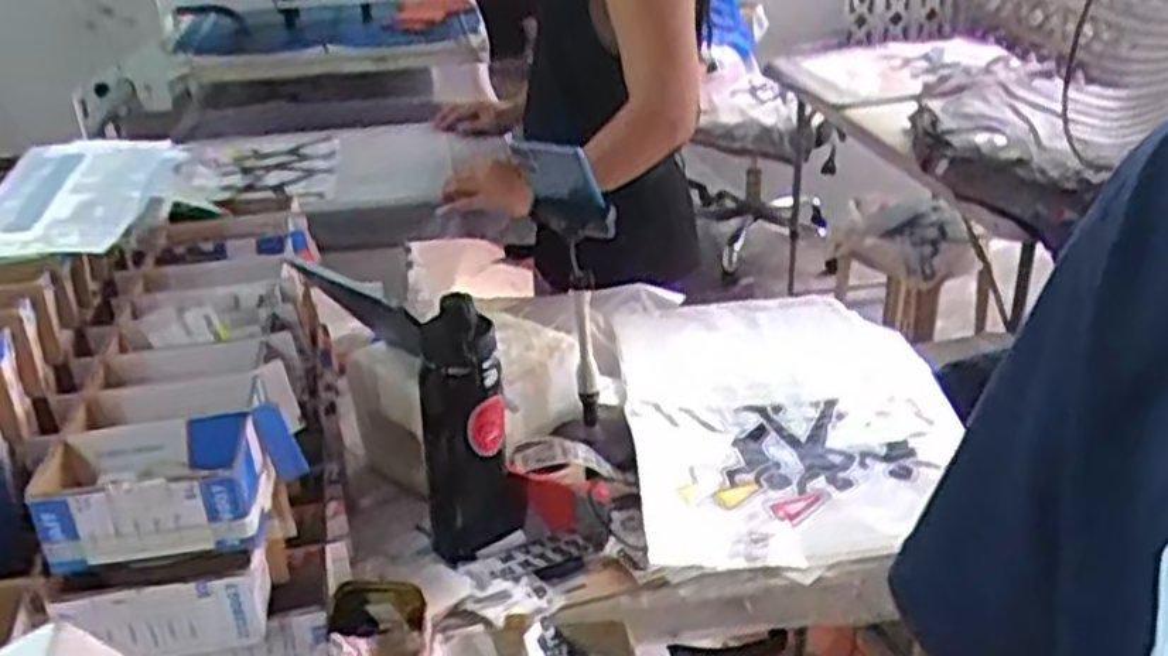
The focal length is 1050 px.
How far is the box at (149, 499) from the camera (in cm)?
83.9
